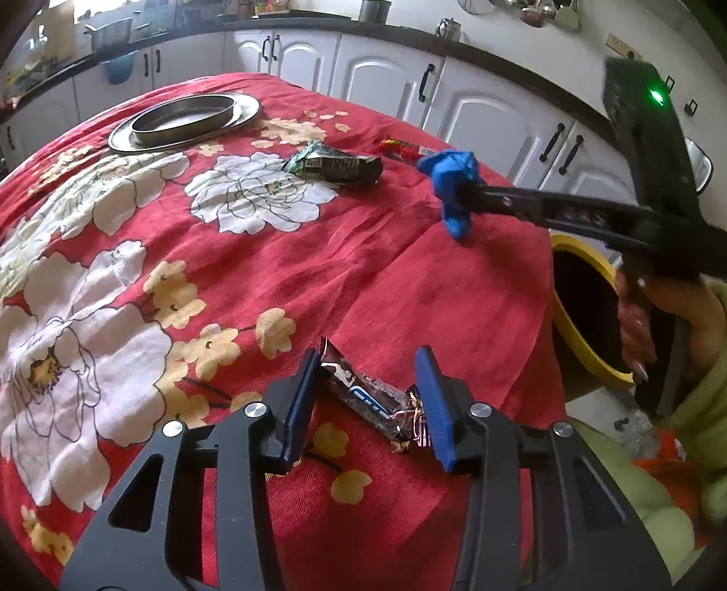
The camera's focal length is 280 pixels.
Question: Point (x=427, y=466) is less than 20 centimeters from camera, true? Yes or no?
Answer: Yes.

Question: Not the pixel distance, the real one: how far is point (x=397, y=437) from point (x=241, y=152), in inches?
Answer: Around 10 inches, point to point.

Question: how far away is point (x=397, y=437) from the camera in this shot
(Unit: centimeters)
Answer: 10 centimeters, roughly.

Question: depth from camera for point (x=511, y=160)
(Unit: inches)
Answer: About 25 inches from the camera.

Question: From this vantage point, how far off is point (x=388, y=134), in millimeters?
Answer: Somewhere near 286 millimeters.

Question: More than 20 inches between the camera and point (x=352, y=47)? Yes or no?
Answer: Yes.

